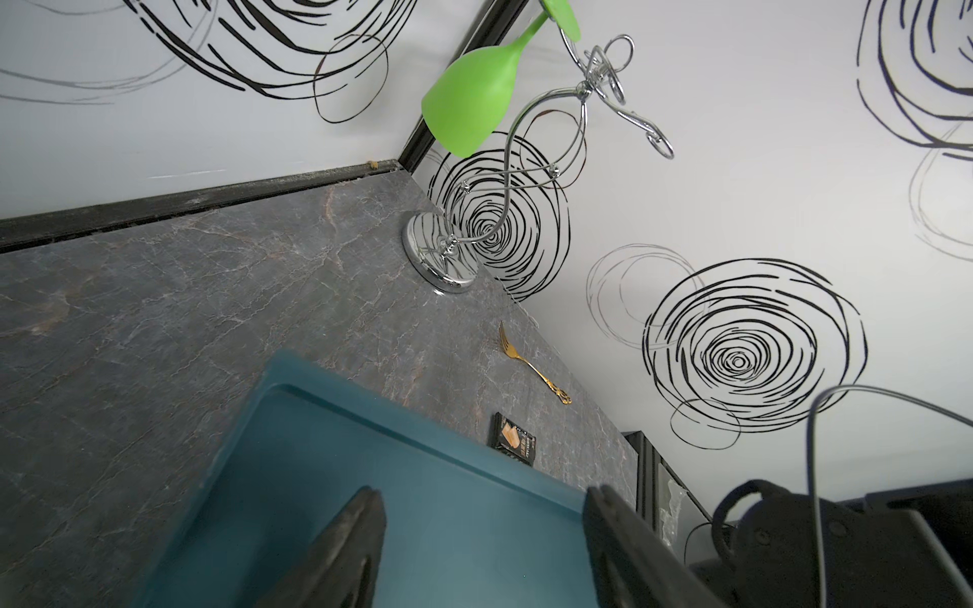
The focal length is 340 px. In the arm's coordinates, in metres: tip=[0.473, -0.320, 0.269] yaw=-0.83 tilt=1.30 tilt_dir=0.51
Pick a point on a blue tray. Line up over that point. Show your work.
Blue tray: at (484, 535)
Going straight down, the gripper lands at: (416, 526)
Offset right in the image ≈ 0.031 m
Offset up in the image ≈ 0.001 m
Image right, in the arm's axes = (cos(yaw), sin(yaw)) = (cos(-0.83), sin(-0.83)) = (0.675, -0.738)
Image up, in the arm's axes = (-sin(yaw), cos(yaw)) = (0.738, 0.675)
Move = offset right · image right + offset up · image up = 0.031 · (0.675, -0.738) + 0.001 · (0.738, 0.675) = (0.022, -0.022) m
Target = tip + move = (0.473, -0.320) + (0.022, -0.022) = (0.495, -0.342) m
Length of the move = √(0.022² + (-0.022)²) = 0.031 m
Already lined up (within 0.02 m)? 0.031 ≥ 0.02, so no
